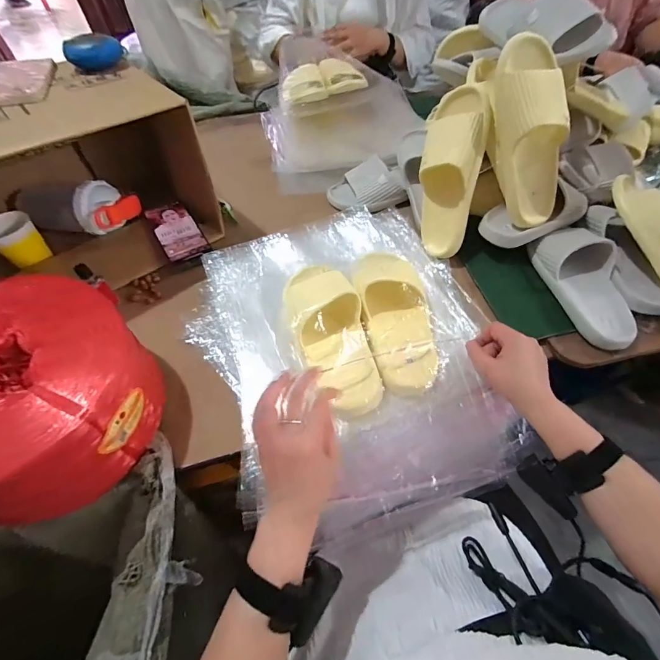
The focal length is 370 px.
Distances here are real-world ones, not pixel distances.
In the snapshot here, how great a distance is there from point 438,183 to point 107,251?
58.4cm

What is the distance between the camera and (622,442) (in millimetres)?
1290

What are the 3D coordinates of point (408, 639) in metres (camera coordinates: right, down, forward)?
(0.077, 0.298, 0.362)

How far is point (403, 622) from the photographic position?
1.268 feet

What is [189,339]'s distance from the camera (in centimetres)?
59.1

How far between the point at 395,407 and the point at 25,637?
2.242ft

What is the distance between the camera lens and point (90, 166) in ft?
2.60

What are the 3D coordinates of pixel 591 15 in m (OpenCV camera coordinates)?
(0.388, -0.466, 0.505)

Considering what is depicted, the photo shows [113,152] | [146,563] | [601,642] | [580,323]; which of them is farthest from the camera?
[113,152]

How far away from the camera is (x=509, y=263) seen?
0.64 meters

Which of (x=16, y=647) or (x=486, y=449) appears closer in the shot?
(x=486, y=449)

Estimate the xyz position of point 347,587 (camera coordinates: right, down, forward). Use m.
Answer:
(0.025, 0.318, 0.471)

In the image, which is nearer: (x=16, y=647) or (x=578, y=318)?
(x=578, y=318)

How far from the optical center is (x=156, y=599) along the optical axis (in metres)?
0.43

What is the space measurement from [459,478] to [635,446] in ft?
4.13

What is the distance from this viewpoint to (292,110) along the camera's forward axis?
2.942 ft

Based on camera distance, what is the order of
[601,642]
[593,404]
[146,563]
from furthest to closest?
[593,404], [146,563], [601,642]

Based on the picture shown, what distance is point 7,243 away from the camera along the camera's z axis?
0.66 m

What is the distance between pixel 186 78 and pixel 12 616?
253.9 cm

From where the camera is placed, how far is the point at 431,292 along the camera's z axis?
0.58 meters

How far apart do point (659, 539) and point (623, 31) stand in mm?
1756

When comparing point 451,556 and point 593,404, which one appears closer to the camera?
point 451,556

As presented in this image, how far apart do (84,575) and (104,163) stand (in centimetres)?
77.2
